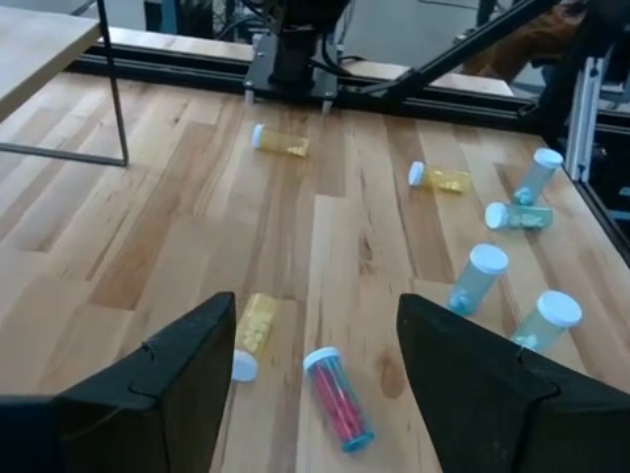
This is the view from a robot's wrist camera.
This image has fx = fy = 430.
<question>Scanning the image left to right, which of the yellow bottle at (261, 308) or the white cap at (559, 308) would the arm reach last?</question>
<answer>the white cap</answer>
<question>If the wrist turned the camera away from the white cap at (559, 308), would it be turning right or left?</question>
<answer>left</answer>
